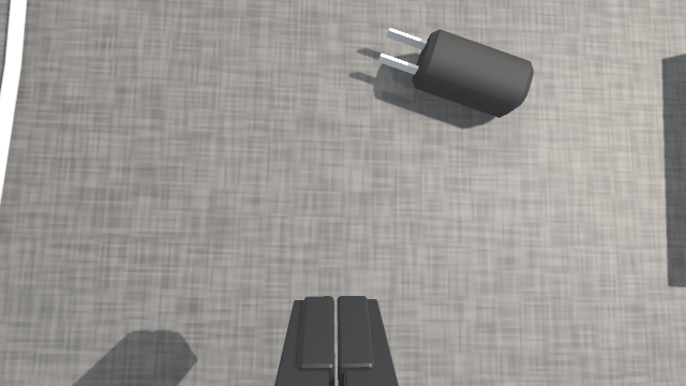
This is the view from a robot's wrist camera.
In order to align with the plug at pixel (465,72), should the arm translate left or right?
Right for the plug at pixel (465,72).

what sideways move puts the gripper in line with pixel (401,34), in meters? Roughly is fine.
Close to 0.03 m to the right.

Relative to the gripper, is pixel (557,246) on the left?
no

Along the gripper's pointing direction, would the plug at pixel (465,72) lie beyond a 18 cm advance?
no

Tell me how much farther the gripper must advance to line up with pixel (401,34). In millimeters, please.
122 mm forward.

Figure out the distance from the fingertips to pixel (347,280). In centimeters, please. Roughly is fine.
About 9 cm straight-line.

